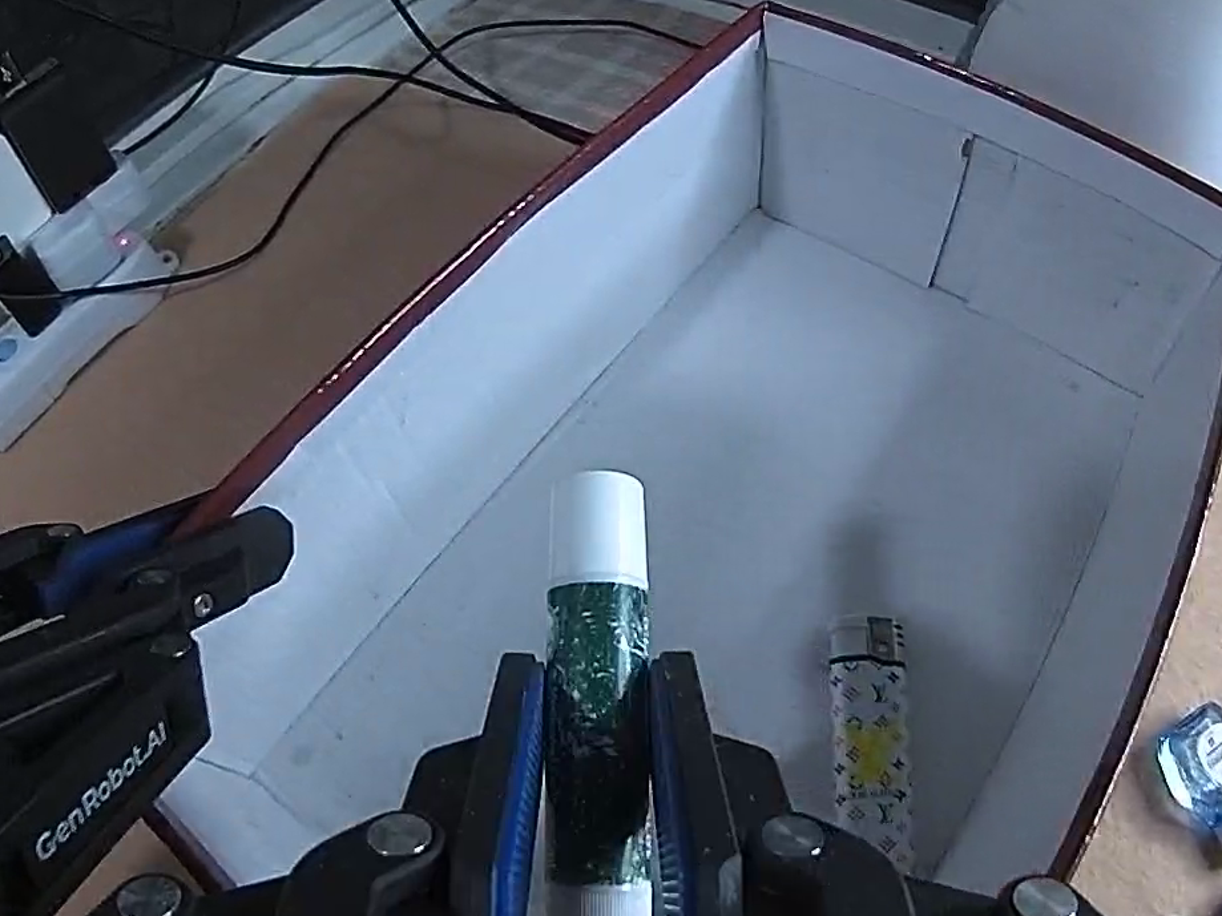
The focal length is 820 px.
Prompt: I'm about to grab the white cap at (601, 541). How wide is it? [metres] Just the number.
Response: 0.015

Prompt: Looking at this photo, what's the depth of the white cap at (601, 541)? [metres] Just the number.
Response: 0.129

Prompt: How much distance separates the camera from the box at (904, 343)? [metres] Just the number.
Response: 0.300

